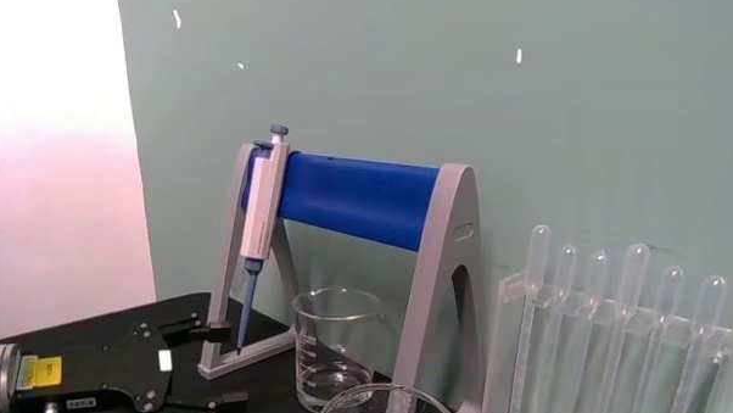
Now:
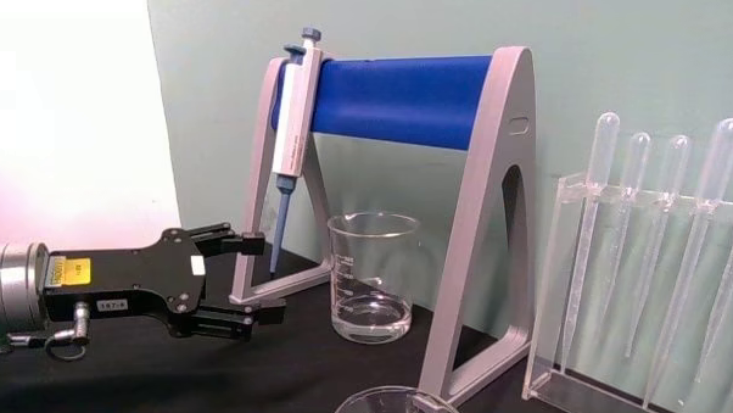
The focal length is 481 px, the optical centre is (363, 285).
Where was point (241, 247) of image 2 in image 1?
[208, 336]
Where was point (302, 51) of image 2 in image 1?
[270, 146]
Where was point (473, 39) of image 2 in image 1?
[427, 139]
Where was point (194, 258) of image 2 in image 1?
[161, 353]
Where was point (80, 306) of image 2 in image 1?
[50, 407]
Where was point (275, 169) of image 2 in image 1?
[243, 252]
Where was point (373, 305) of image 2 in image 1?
[336, 376]
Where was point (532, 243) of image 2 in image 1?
[481, 328]
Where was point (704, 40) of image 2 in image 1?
[620, 165]
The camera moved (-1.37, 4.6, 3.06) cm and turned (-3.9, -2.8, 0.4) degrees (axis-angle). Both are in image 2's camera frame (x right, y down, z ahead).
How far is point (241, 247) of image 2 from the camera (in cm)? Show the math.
Match in image 1: (208, 336)
Lens distortion: small
Corrected for the turn = (208, 336) rotated by (3.9, 2.8, -0.4) degrees = (234, 304)
Parallax in y = 304 - 247 = 57 px
Pixels from centre = 304 - 285 = 19 px
Depth = (focal length * move down - pixels from centre * move ahead) / parallax = (481 * 4.6 - 19 * 3.06) / 57 = (2212.6 - 58.14) / 57 = 2154.46 / 57 = 37.8 cm
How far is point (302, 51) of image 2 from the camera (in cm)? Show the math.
Match in image 1: (270, 146)
Lens distortion: small
Corrected for the turn = (270, 146) rotated by (3.9, 2.8, -0.4) degrees = (291, 112)
Parallax in y = 112 - 51 = 61 px
Pixels from centre = 112 - 285 = -173 px
Depth = (focal length * move down - pixels from centre * move ahead) / parallax = (481 * 4.6 - (-173) * 3.06) / 61 = (2212.6 - (-529.38)) / 61 = 2741.98 / 61 = 45.0 cm
